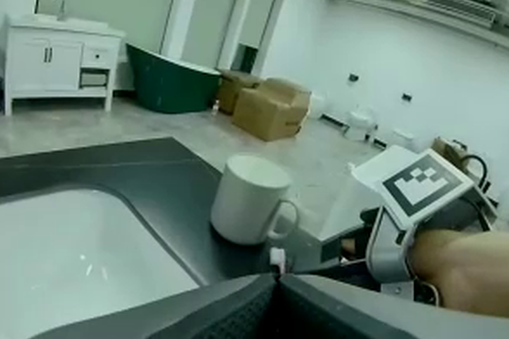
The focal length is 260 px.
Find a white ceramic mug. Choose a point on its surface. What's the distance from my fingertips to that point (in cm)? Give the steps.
Where the fingertips would meet: pixel (289, 268), depth ≈ 11.0 cm
White ceramic mug: pixel (251, 191), depth ≈ 28.8 cm
Forward = object depth - fingertip depth = 28.8 - 11.0 = 17.8 cm
Right of the fingertips ≈ -3.0 cm
Down from the fingertips ≈ -0.6 cm
Total distance = √(forward² + right² + down²) = √(17.8² + (-3.0)² + (-0.6)²) = 18.1 cm
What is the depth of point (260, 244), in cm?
35.1
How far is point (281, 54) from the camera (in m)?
5.21
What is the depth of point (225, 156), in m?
2.49
